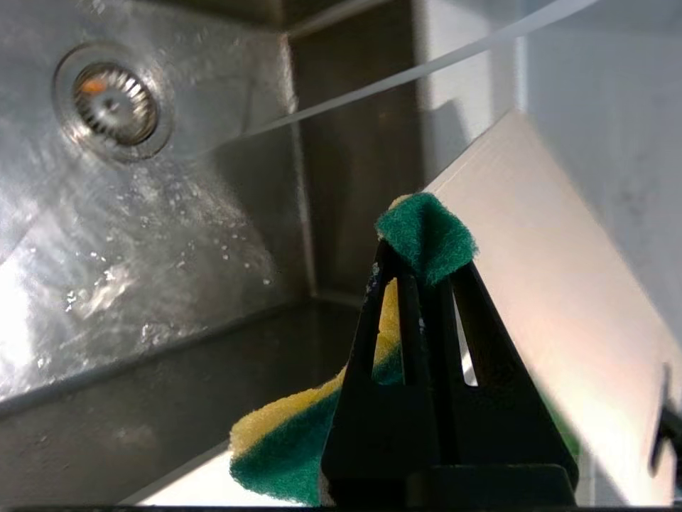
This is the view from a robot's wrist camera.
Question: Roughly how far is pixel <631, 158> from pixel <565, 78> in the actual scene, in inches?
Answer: About 5.2 in, straight-line.

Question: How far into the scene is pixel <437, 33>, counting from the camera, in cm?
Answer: Roughly 57.3 cm from the viewpoint.

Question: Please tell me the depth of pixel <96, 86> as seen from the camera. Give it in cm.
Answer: That's 48.1 cm.

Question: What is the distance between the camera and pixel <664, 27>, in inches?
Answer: 19.8 in from the camera.

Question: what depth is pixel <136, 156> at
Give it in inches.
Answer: Somewhere near 20.1 in.

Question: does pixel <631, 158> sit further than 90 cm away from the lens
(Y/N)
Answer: N

